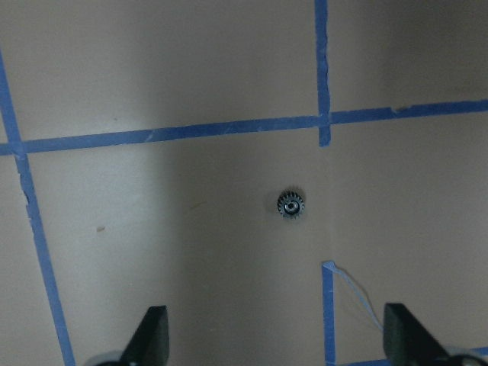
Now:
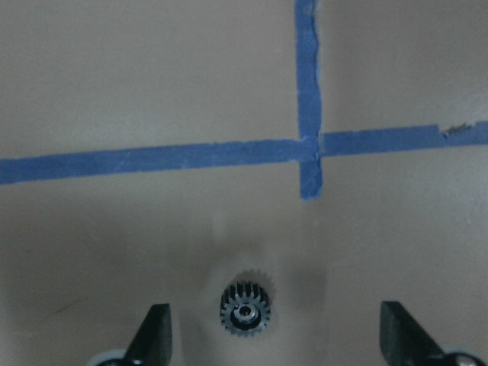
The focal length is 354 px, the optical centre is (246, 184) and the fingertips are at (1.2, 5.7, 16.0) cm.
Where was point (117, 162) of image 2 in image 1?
[226, 128]
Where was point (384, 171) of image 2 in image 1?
[363, 131]
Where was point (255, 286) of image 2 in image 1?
[296, 193]
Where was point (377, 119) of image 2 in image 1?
[359, 105]
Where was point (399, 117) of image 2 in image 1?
[370, 103]
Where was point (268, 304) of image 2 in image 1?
[303, 201]
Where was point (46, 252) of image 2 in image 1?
[188, 176]
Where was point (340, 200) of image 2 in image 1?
[340, 147]
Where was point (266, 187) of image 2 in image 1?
[301, 141]
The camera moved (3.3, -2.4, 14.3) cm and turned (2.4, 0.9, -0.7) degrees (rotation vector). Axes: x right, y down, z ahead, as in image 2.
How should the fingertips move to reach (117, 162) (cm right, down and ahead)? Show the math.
In image 1: (226, 128)
Lens distortion: small
Corrected for the turn = (226, 128) rotated by (-2.4, -0.9, 0.7) degrees = (221, 143)
Shift in x = 221 - 117 = 104 px
Pixels from centre = 221 - 246 = -25 px
Depth = (focal length * move right - pixels from centre * move ahead) / shift = (354 * 3.3 - (-25) * 14.3) / 104 = (1168.2 - (-357.5)) / 104 = 1525.7 / 104 = 14.7 cm
Right of the camera = (x - centre x) * depth / focal length = (117 - 246) * 14.7 / 354 = -5.4 cm
Down from the camera = (y - centre y) * depth / focal length = (162 - 184) * 14.7 / 354 = -0.9 cm
Offset = (right, down, depth) - fingertips = (-5.4, -0.9, 14.7) - (1.2, 5.7, 16.0) = (-6.6, -6.6, -1.3) cm
Between the fingers? no
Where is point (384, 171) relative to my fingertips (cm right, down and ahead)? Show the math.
In image 1: (363, 131)
Lens distortion: small
Corrected for the turn = (363, 131) rotated by (-2.4, -0.9, 0.7) degrees = (357, 148)
Shift in x = 357 - 384 = -27 px
Pixels from centre = 357 - 246 = 111 px
Depth = (focal length * move right - pixels from centre * move ahead) / shift = (354 * 3.3 - 111 * 14.3) / (-27) = (1168.2 - 1587.3) / (-27) = -419.1 / (-27) = 15.5 cm
Right of the camera = (x - centre x) * depth / focal length = (384 - 246) * 15.5 / 354 = 6.0 cm
Down from the camera = (y - centre y) * depth / focal length = (171 - 184) * 15.5 / 354 = -0.6 cm
Offset = (right, down, depth) - fingertips = (6.0, -0.6, 15.5) - (1.2, 5.7, 16.0) = (4.8, -6.3, -0.5) cm
Between the fingers? no
